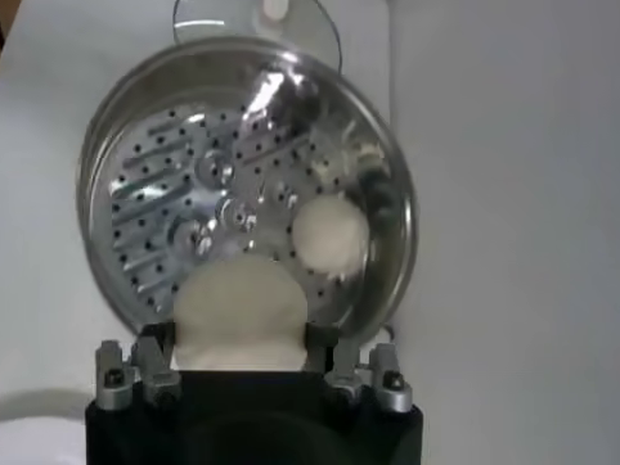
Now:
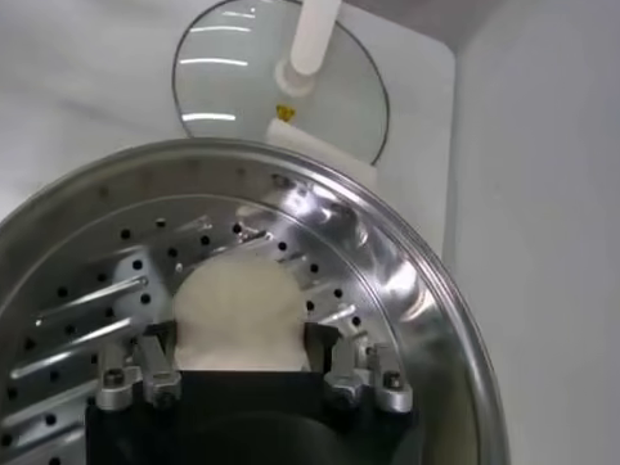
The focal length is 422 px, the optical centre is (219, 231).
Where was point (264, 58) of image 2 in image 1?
[243, 7]
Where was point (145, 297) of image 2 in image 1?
[189, 150]
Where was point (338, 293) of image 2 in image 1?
[312, 145]
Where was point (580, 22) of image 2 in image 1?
out of view
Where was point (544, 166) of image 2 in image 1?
[450, 66]
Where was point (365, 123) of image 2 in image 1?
[323, 56]
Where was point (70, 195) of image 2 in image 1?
[149, 70]
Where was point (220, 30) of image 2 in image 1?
out of view
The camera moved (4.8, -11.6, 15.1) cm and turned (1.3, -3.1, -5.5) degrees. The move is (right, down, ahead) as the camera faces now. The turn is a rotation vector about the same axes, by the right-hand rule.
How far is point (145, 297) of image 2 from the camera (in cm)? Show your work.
Match in image 1: (189, 150)
Lens distortion: small
Corrected for the turn = (189, 150) rotated by (-1.3, 3.1, 5.5) degrees = (219, 159)
Shift in y = 159 − 297 = -138 px
Pixels from centre = 159 − 231 = -72 px
Depth = (focal length × move down − pixels from centre × move ahead) / shift = (422 × (-11.6) − (-72) × 15.1) / (-138) = (-4895.2 − (-1087.2)) / (-138) = -3808 / (-138) = 27.6 cm
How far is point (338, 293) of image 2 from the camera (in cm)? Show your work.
Match in image 1: (312, 145)
Lens distortion: small
Corrected for the turn = (312, 145) rotated by (-1.3, 3.1, 5.5) degrees = (343, 164)
Shift in y = 164 − 293 = -129 px
Pixels from centre = 164 − 231 = -67 px
Depth = (focal length × move down − pixels from centre × move ahead) / shift = (422 × (-11.6) − (-67) × 15.1) / (-129) = (-4895.2 − (-1011.7)) / (-129) = -3883.5 / (-129) = 30.1 cm
